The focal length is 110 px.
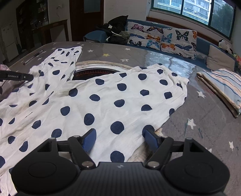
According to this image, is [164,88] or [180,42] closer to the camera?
[164,88]

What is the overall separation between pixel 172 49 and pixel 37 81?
167.5 cm

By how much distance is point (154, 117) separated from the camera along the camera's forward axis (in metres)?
0.18

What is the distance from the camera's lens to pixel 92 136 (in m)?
0.12

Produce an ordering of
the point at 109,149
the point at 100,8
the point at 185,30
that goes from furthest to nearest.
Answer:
the point at 100,8, the point at 185,30, the point at 109,149

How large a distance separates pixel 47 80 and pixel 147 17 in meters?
2.14

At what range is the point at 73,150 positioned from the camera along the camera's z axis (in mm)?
69

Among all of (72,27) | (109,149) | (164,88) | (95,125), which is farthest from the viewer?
(72,27)

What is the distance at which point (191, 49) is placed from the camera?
1.30 meters

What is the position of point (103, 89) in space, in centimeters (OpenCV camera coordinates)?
(-3.5, -3.0, 22.8)

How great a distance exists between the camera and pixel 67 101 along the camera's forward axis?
19.5 centimetres

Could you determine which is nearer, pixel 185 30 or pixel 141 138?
pixel 141 138

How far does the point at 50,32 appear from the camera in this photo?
6.966 ft

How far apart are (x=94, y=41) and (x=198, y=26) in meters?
2.13

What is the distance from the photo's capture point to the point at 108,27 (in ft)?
4.24

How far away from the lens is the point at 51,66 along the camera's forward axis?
0.977 feet

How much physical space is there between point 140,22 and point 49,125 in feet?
6.31

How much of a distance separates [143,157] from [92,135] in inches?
2.90

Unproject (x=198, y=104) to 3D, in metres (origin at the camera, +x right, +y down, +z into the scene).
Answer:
(0.185, 0.002, 0.216)

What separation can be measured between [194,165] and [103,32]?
1.56m

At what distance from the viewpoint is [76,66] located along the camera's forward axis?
0.31 m

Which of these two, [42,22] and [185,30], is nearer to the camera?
[185,30]

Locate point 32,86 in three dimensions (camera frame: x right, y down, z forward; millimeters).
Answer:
(-229, -45, 223)
